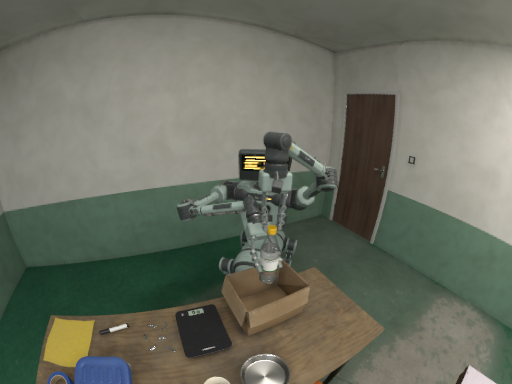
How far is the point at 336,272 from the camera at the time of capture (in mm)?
1957

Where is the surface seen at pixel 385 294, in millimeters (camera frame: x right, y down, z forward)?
(1302, 1031, 1556)

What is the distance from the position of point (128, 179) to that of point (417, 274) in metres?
3.44

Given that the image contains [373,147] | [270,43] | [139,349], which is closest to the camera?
[139,349]

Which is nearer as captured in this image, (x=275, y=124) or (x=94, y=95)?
(x=94, y=95)

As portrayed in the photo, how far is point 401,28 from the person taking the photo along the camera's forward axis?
3.964ft

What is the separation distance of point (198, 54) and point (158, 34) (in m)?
0.50

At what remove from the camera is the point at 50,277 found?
1312mm

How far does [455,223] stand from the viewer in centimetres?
137.5

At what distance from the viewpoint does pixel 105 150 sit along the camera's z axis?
1.59m

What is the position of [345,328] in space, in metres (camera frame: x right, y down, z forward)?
(0.349, 0.532, 0.608)

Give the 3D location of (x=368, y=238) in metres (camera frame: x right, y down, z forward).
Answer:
(1.597, 0.660, 2.510)

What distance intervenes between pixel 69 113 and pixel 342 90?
11.254 feet

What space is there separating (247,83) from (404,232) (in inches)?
102.13

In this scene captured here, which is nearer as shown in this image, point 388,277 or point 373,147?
point 388,277

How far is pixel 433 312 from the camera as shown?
3.846 ft

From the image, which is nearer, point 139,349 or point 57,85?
point 139,349

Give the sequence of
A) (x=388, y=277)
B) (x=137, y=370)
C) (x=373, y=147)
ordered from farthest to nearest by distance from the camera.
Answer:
(x=373, y=147) → (x=388, y=277) → (x=137, y=370)

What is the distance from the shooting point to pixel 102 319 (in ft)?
1.77

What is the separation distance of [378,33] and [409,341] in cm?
308.7

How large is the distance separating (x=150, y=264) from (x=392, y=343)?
2.48 m

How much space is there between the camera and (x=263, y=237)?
712 mm

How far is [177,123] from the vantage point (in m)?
1.88
